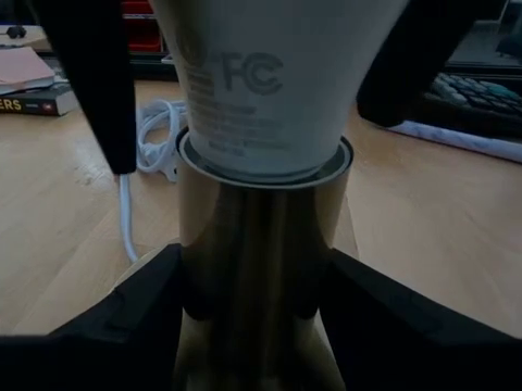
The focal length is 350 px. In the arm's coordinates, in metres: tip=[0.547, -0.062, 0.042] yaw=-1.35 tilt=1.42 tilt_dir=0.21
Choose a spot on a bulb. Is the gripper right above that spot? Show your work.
Bulb: at (273, 55)
Going straight down, the gripper lands at: (242, 333)
Error right in the image ≈ -0.003 m
Error up in the image ≈ -0.026 m, ignoring height (the point only appears above the landing spot because of the viewpoint)
Image right, in the arm's axes = (cos(yaw), sin(yaw)) = (cos(-1.35), sin(-1.35)) = (0.219, -0.976)
Image up, in the arm's axes = (-sin(yaw), cos(yaw)) = (0.976, 0.219)
Move = error right × image right + error up × image up = -0.003 × (0.219, -0.976) + (-0.026) × (0.976, 0.219) = (-0.026, -0.003) m
New position = tip + move = (0.547, -0.062) + (-0.026, -0.003) = (0.521, -0.065) m
Length of the move = √((-0.026)² + (-0.003)²) = 0.026 m
Lined up (within 0.02 m)? 0.026 ≥ 0.02, so no
